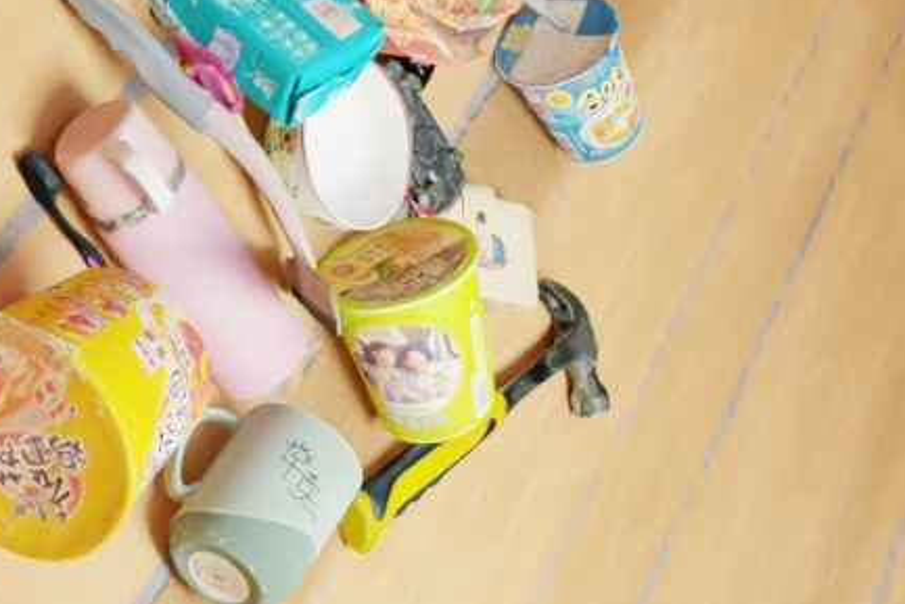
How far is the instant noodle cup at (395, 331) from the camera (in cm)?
128.2
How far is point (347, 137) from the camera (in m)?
1.218
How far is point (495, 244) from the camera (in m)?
1.379
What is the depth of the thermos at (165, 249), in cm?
112.3
